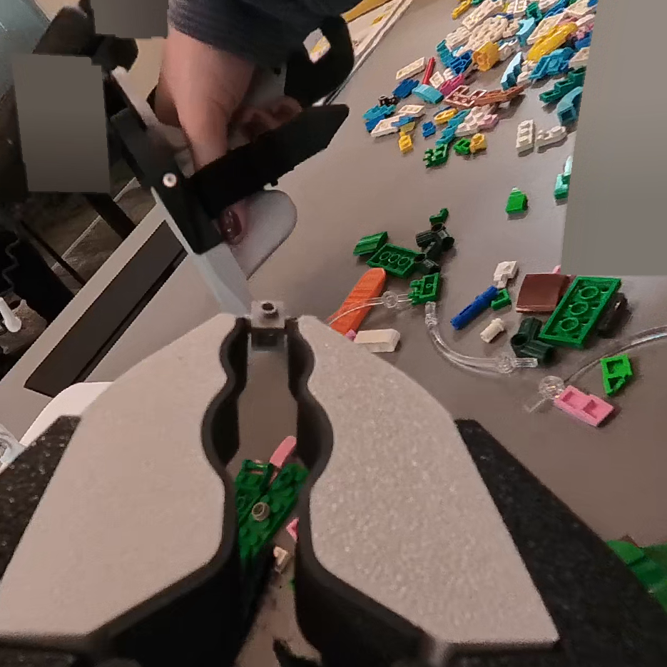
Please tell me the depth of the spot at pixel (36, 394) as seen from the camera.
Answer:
I'd estimate 46.9cm.
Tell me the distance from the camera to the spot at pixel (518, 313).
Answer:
I'd say 24.9cm.
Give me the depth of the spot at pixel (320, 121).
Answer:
26.7cm or so.
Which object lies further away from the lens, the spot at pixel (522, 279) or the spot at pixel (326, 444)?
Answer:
The farther one is the spot at pixel (522, 279).
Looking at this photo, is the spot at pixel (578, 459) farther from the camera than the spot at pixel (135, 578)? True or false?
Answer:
True
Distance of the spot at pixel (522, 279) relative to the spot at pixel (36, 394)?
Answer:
Approximately 40.5cm.
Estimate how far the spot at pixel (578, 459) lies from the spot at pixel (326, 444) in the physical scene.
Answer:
It's about 13.0cm.
